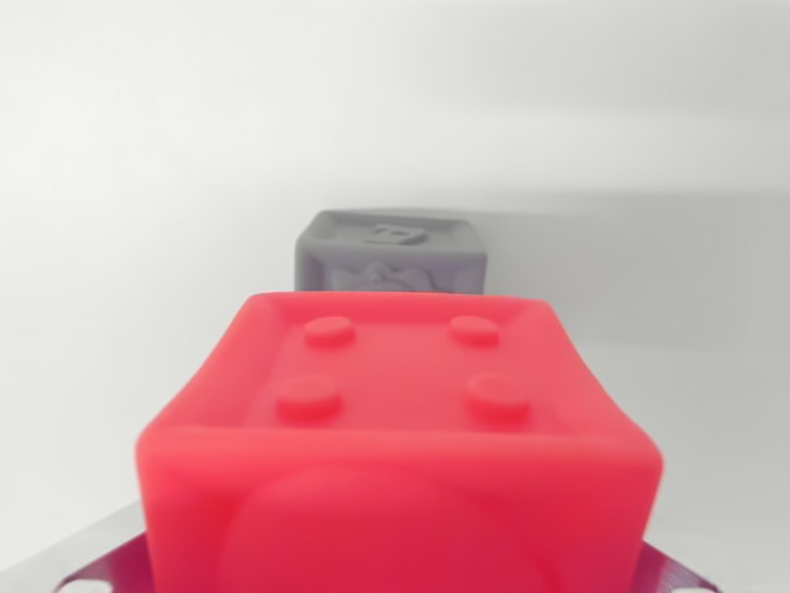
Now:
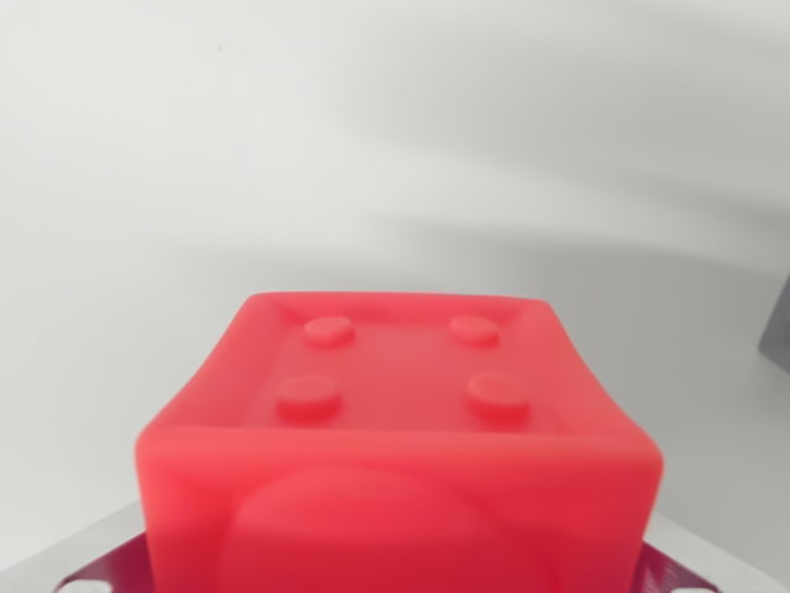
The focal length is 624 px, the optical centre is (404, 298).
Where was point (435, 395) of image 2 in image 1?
moved
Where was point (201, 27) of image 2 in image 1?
out of view
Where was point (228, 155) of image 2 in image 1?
out of view
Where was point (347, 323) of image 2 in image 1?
moved
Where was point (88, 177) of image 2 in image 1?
out of view
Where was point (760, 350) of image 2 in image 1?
hidden
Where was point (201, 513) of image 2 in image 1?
moved
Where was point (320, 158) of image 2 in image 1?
out of view
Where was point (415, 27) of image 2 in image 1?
out of view
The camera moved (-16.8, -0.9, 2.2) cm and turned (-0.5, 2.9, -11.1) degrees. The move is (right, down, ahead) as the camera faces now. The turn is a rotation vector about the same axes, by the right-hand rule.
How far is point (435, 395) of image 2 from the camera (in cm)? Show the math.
Same point in image 1: it moved, so can't triangulate
Depth ≈ 7.8 cm
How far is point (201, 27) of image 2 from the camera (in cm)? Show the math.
Same point in image 1: out of view, so can't triangulate
Depth ≈ 18.4 cm
